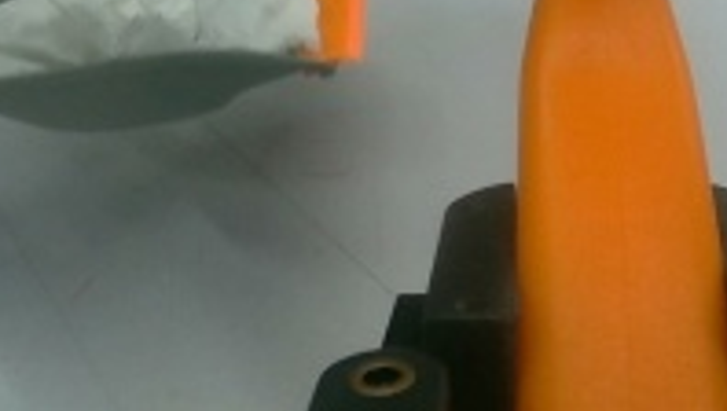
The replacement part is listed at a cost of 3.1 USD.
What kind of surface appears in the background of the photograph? The background is a smooth, pale grey surface marked with thin dark lines.
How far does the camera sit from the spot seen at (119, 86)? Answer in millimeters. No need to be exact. Maybe 242 millimeters.
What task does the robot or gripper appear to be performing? Possibly approaching an object to grasp.
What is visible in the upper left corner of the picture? It is a partly visible, crumpled whitish item with a grey underside and an orange edge.
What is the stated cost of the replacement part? The stated cost of the replacement part is 3.1 USD.
